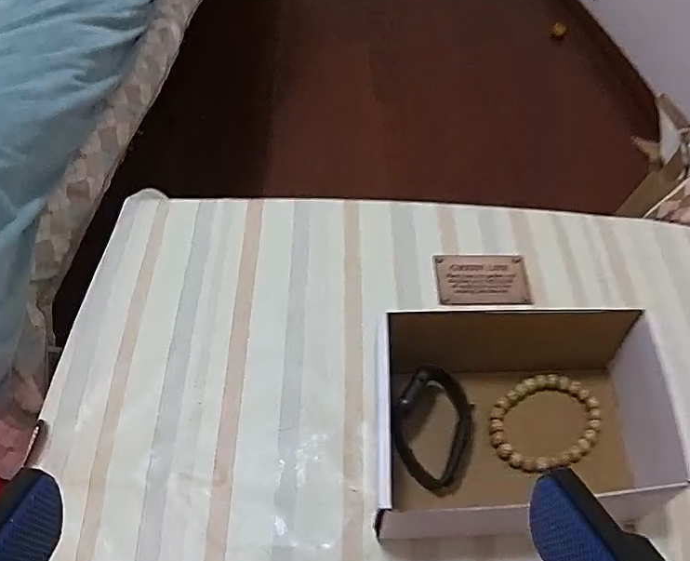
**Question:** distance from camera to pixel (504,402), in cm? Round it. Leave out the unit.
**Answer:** 36

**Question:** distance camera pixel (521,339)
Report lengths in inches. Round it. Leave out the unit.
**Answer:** 14

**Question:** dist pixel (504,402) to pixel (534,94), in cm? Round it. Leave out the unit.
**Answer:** 125

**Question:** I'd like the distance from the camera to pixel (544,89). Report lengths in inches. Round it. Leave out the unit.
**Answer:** 56

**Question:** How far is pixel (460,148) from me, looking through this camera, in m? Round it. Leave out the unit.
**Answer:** 1.25

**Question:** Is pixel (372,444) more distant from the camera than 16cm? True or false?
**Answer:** true

